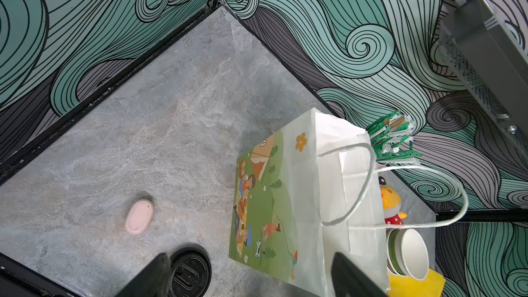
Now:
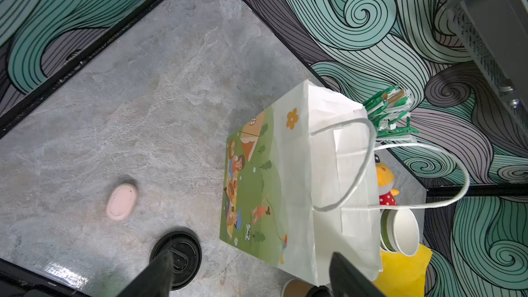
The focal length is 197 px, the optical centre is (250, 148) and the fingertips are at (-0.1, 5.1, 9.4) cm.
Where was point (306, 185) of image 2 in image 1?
[315, 203]
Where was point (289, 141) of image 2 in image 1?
[298, 162]
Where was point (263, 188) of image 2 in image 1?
[273, 206]
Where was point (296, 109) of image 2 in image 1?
[305, 134]
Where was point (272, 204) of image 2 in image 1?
[282, 221]
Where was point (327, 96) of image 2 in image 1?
[332, 122]
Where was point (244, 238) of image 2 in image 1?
[254, 255]
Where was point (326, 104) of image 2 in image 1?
[332, 128]
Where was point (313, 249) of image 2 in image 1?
[323, 263]
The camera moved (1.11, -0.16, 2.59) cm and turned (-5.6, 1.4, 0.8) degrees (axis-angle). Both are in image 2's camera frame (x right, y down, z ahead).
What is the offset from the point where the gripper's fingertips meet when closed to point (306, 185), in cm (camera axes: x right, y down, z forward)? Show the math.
Same point in image 1: (315, 203)
Lens distortion: small
Without the rotation = (315, 203) rotated by (5.6, -1.4, -0.8) degrees = (309, 182)
Disparity in x = 309 - 306 = 3 px, too small to triangulate
Depth by eye ≈ 21.4 cm
Right of the camera ≈ 6.1 cm
Down from the camera ≈ 3.8 cm
Offset = (right, down, depth) - fingertips = (6.1, 3.8, 21.4) - (-0.1, 5.1, 9.4) = (6.2, -1.3, 12.0) cm
Between the fingers? no
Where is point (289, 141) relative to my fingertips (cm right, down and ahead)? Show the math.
Same point in image 1: (298, 162)
Lens distortion: small
Without the rotation = (298, 162) rotated by (5.6, -1.4, -0.8) degrees = (293, 142)
Disparity in x = 293 - 289 = 4 px, too small to triangulate
Depth by eye ≈ 24.9 cm
Right of the camera = (x - centre x) · depth / focal length = (289 - 250) · 24.9 / 197 = 4.9 cm
Down from the camera = (y - centre y) · depth / focal length = (141 - 148) · 24.9 / 197 = -0.9 cm
Offset = (right, down, depth) - fingertips = (4.9, -0.9, 24.9) - (-0.1, 5.1, 9.4) = (5.0, -6.0, 15.5) cm
Between the fingers? no
